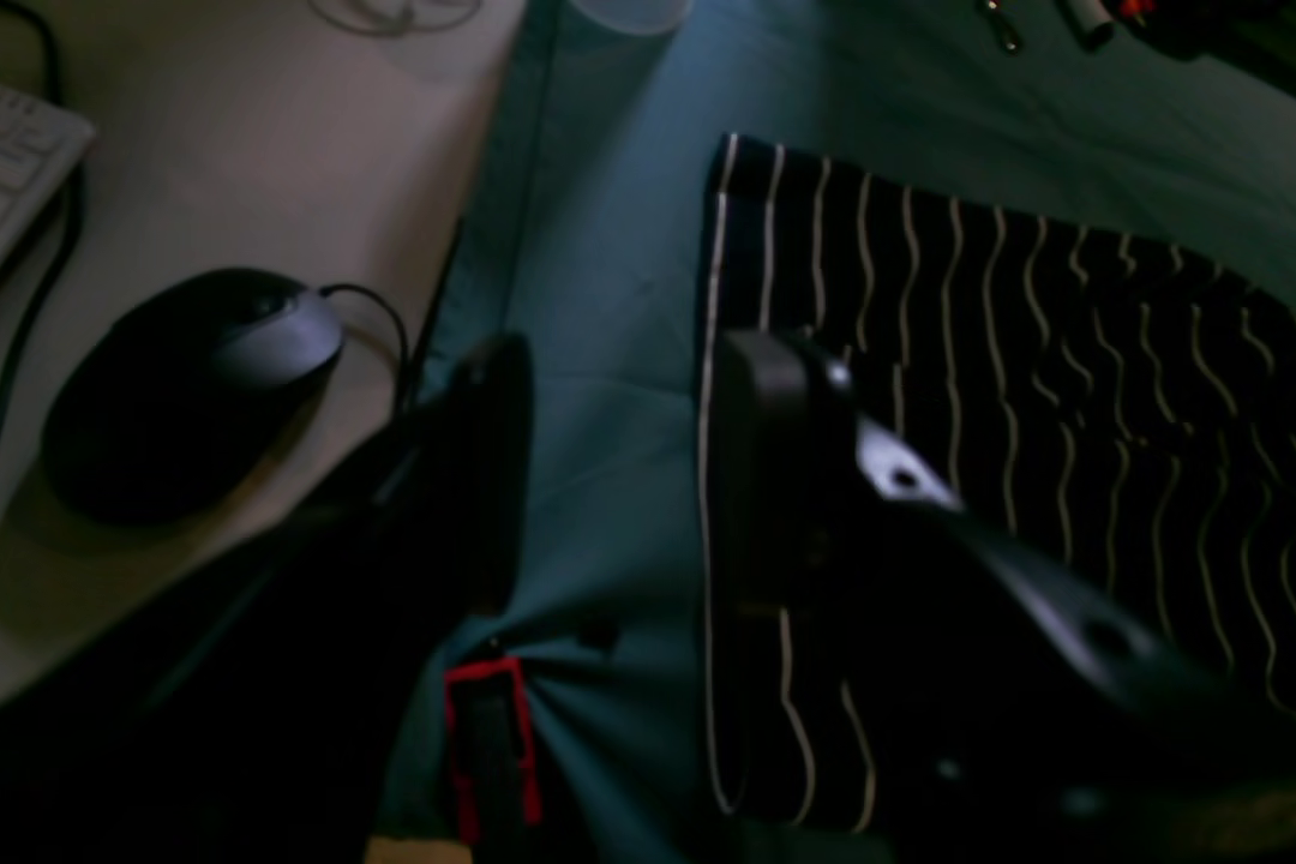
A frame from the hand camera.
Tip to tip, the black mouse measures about 104 mm.
